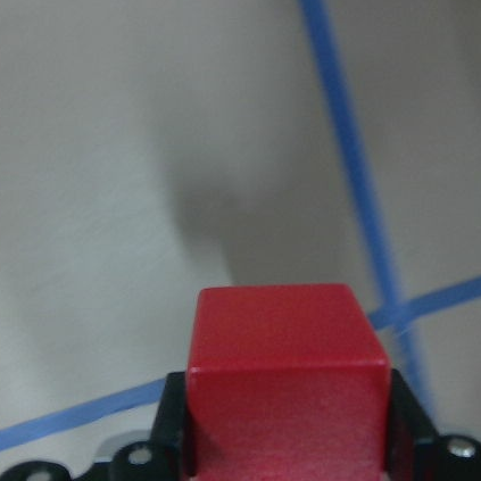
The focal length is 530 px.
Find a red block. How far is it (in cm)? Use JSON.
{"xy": [289, 366], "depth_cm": 12.7}
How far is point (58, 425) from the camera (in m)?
0.24
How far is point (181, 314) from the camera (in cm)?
23.9
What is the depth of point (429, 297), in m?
0.24
